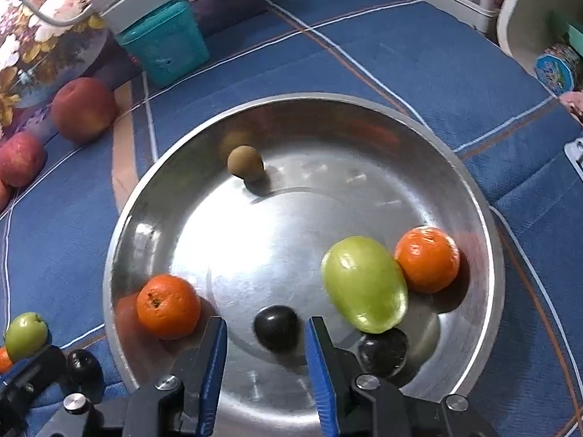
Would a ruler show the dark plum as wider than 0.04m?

No

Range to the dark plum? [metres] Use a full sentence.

The image puts the dark plum at a depth of 0.16m.

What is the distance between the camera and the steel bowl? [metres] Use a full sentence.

Looking through the camera, the steel bowl is about 0.13m away.

